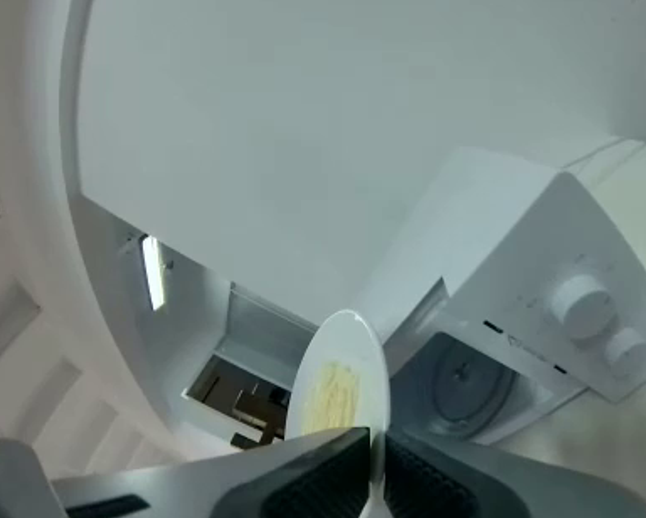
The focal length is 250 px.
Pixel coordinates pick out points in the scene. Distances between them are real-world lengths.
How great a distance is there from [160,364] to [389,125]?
14.422 ft

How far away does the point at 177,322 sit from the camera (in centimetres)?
390.3

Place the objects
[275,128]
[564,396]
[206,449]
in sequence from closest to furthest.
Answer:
[564,396] → [275,128] → [206,449]

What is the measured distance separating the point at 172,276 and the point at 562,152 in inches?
157.28

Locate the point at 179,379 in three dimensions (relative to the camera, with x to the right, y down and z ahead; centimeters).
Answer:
(-234.4, 177.3, 358.7)

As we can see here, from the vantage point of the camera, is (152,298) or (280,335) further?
(280,335)

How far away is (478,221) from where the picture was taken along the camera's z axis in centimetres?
15.4

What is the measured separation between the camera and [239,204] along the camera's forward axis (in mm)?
657

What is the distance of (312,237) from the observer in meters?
0.641

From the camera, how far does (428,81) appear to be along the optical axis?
394 mm

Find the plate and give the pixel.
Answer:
(335,384)

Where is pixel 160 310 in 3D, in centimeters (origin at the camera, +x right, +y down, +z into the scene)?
(-237.7, 65.4, 346.7)

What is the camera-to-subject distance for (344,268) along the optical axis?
65.7 centimetres

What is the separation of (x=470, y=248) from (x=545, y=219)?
2.10 inches

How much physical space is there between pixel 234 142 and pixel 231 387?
443.5 centimetres

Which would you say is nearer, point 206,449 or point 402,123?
point 402,123

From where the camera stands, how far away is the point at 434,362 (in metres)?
0.453

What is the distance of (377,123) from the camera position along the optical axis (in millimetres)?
462
